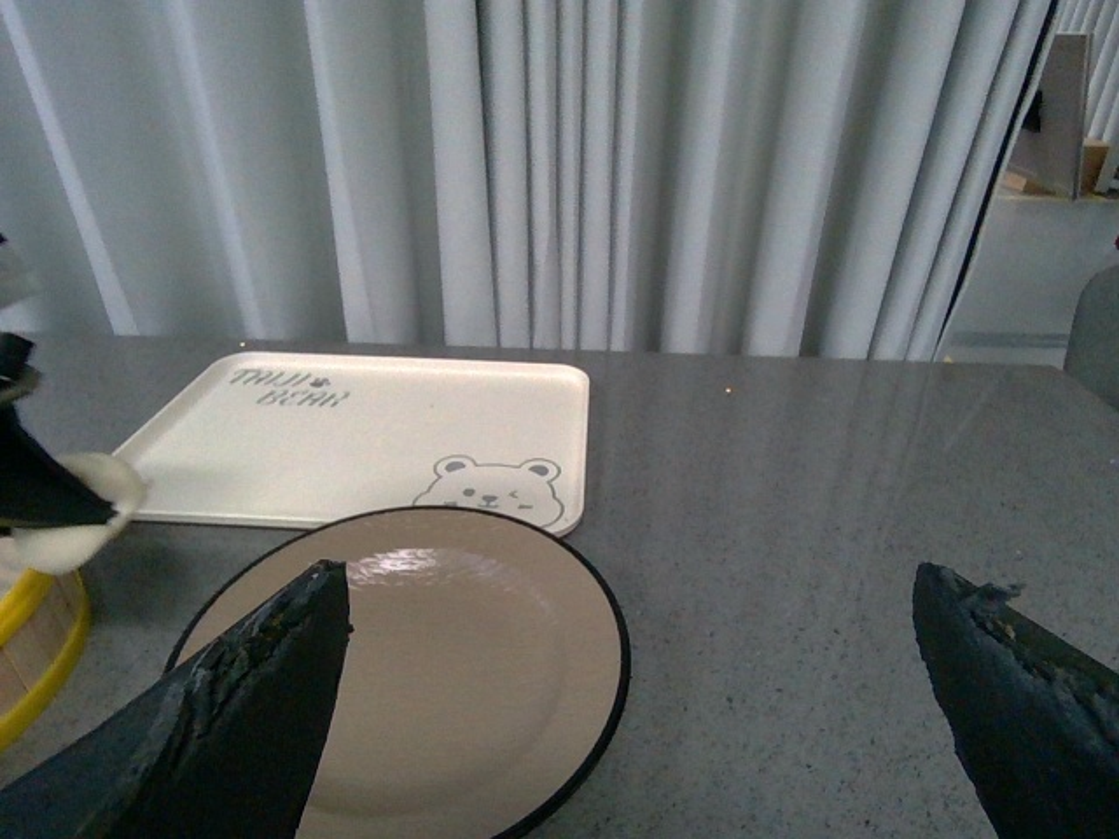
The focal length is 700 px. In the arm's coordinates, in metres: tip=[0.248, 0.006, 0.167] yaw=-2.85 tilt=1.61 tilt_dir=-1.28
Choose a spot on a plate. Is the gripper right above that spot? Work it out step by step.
Plate: pixel (483, 686)
Where the gripper would land: below the image
Error right in the image: about -0.051 m
Error up in the image: about 0.177 m
Image right, in the arm's axes = (cos(yaw), sin(yaw)) = (cos(-2.85), sin(-2.85)) = (-0.958, -0.287)
Image up, in the arm's axes = (-sin(yaw), cos(yaw)) = (0.287, -0.958)
Move = error right * image right + error up * image up = -0.051 * (-0.958, -0.287) + 0.177 * (0.287, -0.958) = (0.100, -0.155) m
Target = tip + move = (0.248, 0.006) + (0.100, -0.155) = (0.348, -0.149) m
Length of the move = sqrt(0.100^2 + (-0.155)^2) = 0.184 m
Lined up (within 0.02 m)? 0.184 >= 0.02, so no
